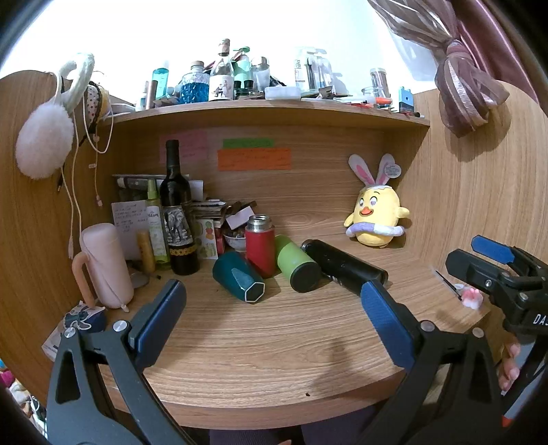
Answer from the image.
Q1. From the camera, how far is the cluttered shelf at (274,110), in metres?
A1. approx. 0.366 metres

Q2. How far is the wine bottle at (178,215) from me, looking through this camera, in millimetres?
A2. approx. 397 millimetres

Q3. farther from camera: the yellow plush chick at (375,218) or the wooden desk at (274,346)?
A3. the yellow plush chick

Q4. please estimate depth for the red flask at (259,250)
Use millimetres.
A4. approx. 416 millimetres

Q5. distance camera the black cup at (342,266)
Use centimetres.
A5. approx. 37.5 centimetres

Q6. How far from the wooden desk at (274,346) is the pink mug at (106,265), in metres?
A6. approx. 0.301 metres

